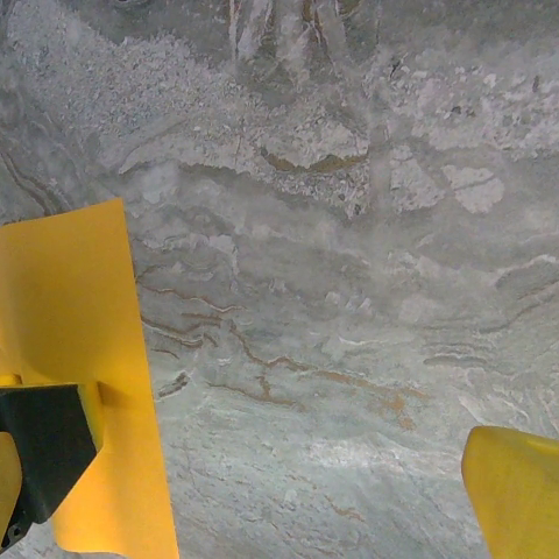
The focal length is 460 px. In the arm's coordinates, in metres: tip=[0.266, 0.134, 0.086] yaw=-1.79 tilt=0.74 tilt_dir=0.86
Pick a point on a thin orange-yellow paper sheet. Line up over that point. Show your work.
Thin orange-yellow paper sheet: pixel (50, 280)
Going straight down, the gripper lands at: (378, 364)
Error right in the image ≈ -0.193 m
Error up in the image ≈ 0.017 m
Image right, in the arm's axes = (cos(yaw), sin(yaw)) = (cos(-1.79), sin(-1.79)) = (-0.217, -0.976)
Image up, in the arm's axes = (-sin(yaw), cos(yaw)) = (0.976, -0.217)
Move = error right × image right + error up × image up = -0.193 × (-0.217, -0.976) + 0.017 × (0.976, -0.217) = (0.058, 0.185) m
Goal = tip + move = (0.266, 0.134) + (0.058, 0.185) = (0.324, 0.319) m
Distance to move = √(0.058² + 0.185²) = 0.194 m
Lined up before moving (within 0.02 m)? 0.194 ≥ 0.02, so no
